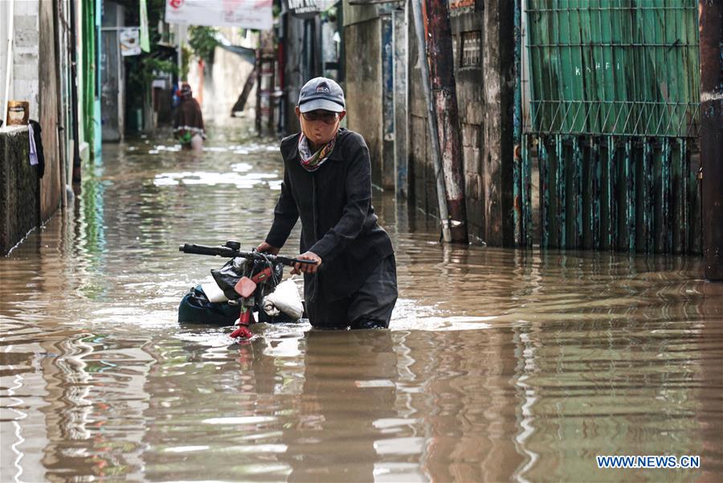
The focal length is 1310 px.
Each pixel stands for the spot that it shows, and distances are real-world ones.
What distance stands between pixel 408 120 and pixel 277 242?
29.7 ft

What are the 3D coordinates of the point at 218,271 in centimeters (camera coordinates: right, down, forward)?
(-72, 15, 658)

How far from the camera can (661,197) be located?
396 inches

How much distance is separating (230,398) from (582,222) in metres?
5.73

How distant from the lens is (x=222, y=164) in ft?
75.0

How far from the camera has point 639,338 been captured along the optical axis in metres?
6.62

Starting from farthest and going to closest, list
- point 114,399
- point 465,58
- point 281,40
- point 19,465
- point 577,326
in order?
point 281,40 → point 465,58 → point 577,326 → point 114,399 → point 19,465

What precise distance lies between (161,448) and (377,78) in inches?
518

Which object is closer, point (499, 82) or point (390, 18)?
point (499, 82)

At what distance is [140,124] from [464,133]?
24793 millimetres

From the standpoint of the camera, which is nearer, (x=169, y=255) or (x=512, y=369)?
(x=512, y=369)

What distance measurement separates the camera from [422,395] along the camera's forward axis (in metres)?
5.36

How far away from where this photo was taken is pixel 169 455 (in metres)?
4.50

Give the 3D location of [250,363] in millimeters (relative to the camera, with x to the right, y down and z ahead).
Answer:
(-519, 569, 6117)

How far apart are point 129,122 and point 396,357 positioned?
3054 centimetres

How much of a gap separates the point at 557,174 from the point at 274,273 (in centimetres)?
468

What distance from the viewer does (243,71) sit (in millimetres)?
64312

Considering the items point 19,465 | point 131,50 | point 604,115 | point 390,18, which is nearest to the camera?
point 19,465

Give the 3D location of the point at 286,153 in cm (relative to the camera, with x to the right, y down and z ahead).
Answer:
(-38, -44, 655)

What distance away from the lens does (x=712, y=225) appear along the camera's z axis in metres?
8.62

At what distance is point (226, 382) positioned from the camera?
5.68 metres

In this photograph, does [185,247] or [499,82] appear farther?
[499,82]

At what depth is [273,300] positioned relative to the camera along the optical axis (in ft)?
23.6
